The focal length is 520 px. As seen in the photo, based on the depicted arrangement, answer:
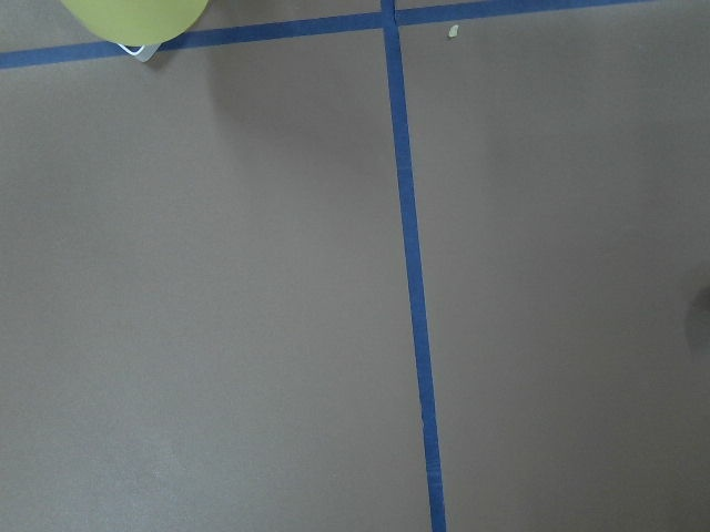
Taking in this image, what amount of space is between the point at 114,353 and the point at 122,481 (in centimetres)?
9.0

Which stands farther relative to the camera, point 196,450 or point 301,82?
point 196,450

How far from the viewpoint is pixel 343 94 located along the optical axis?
1.079ft

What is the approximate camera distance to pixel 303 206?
1.101ft

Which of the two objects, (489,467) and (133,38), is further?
(489,467)

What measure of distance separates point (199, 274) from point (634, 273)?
0.288 metres

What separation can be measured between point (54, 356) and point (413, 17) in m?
0.322

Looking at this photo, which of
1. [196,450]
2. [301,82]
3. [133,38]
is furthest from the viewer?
[196,450]

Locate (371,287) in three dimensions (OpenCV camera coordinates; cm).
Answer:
(1.0, 1.2, 34.1)

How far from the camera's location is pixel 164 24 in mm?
241

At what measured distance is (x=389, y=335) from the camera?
345 mm

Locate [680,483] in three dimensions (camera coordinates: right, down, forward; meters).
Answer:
(0.226, 0.150, 0.357)

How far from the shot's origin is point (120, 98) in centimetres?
32.7

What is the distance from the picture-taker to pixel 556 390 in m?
0.350

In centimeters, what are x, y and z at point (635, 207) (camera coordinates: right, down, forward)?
(18.3, -4.0, 33.8)

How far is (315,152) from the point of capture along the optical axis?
1.090 feet

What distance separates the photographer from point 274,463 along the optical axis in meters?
0.352

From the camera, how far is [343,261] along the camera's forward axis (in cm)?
33.9

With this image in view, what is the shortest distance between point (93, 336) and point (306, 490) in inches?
6.97

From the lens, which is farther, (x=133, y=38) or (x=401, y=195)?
(x=401, y=195)

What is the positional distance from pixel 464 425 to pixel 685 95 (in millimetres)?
259

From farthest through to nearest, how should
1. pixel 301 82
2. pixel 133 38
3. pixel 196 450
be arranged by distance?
pixel 196 450 → pixel 301 82 → pixel 133 38

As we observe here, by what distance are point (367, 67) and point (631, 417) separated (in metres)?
0.294
